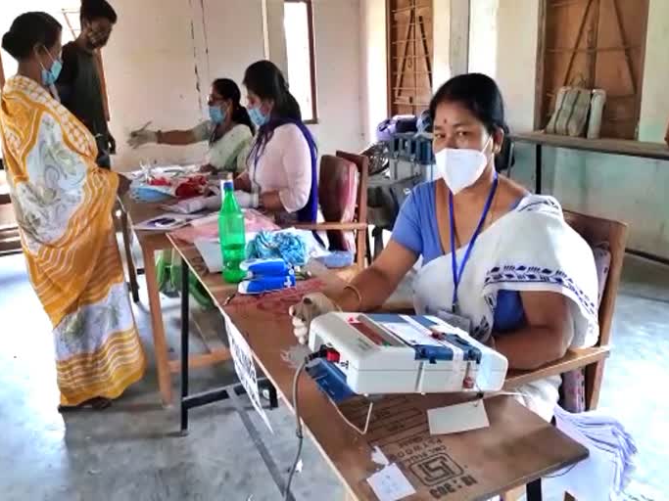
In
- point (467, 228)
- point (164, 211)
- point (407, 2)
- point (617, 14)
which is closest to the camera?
point (467, 228)

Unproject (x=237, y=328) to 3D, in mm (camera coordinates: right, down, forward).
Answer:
(-202, 162, 1232)

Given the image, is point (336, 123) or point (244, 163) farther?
point (336, 123)

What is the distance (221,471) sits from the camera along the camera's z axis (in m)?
1.99

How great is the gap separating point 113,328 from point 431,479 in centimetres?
183

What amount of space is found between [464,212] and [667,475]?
1.22 metres

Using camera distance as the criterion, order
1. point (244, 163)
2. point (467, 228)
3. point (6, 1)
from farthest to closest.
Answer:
point (6, 1)
point (244, 163)
point (467, 228)

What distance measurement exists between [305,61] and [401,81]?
125 cm

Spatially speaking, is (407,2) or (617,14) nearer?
(617,14)

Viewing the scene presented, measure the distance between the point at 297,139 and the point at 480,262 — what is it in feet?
4.71

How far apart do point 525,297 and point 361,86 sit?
694 cm

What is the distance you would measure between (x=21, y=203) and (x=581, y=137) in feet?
12.3

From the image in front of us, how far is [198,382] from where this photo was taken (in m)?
2.59

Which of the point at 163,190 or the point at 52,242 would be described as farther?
the point at 163,190

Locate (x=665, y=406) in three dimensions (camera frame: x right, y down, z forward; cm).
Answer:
(127, 60, 224)

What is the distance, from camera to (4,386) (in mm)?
2644

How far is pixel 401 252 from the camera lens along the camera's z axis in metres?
1.46

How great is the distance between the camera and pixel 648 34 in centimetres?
384

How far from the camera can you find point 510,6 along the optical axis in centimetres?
501

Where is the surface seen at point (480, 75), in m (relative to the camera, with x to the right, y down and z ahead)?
(0.32, -0.38, 1.28)

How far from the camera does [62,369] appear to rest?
7.51 ft

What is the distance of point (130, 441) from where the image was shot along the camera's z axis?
2.17 m

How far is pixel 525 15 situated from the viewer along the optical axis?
4.86m
